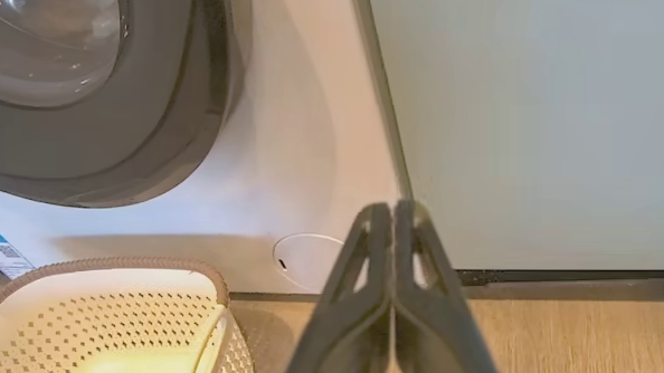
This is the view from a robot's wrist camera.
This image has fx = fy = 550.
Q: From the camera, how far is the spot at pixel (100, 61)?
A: 0.464 m, roughly.
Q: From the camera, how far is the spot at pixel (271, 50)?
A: 0.418 m, roughly.
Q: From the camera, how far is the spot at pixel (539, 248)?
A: 0.524 m, roughly.
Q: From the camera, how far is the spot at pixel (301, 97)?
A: 0.446 m, roughly.
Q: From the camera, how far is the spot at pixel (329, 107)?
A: 0.446 m, roughly.
